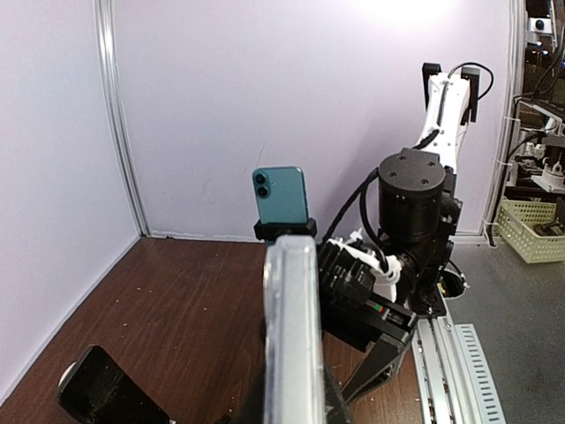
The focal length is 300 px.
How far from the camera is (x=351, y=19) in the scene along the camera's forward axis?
537 millimetres

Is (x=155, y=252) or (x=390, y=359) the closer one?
(x=390, y=359)

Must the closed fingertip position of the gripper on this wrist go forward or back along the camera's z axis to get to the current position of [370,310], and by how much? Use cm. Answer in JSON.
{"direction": "forward", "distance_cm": 12.1}

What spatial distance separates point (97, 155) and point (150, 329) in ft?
1.560

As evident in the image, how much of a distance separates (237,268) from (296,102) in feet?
1.332

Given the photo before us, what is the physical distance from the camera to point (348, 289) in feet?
0.521

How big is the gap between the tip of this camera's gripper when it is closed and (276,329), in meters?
0.045

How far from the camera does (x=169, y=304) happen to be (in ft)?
1.852

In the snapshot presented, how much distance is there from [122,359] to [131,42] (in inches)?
29.73

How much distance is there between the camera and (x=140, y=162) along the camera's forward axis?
0.780 metres

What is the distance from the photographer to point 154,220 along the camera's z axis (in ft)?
2.846

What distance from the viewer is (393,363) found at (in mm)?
194

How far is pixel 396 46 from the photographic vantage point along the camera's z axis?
1.800 ft

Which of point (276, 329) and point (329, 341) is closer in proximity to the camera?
point (276, 329)

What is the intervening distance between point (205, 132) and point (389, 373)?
679 millimetres

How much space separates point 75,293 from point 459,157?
987 mm

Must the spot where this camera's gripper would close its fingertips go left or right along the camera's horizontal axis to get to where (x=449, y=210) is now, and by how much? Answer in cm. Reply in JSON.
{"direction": "right", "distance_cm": 17.0}

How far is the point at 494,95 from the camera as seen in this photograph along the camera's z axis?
21.57 inches

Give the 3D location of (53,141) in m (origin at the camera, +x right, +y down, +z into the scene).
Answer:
(-0.535, -0.179, 0.508)

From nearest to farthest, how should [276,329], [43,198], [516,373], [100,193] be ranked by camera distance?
[276,329]
[516,373]
[43,198]
[100,193]

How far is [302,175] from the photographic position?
374 mm

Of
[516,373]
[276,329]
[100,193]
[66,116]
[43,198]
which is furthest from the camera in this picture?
[100,193]

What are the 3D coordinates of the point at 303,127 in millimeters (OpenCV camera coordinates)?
(30, -219, 673)

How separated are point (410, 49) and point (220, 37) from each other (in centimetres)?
43.4

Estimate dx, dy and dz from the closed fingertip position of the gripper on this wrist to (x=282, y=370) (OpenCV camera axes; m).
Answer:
(-0.003, -0.024, -0.041)

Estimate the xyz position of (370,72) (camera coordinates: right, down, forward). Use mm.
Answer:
(178, -329, 588)

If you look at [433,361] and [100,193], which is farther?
[100,193]
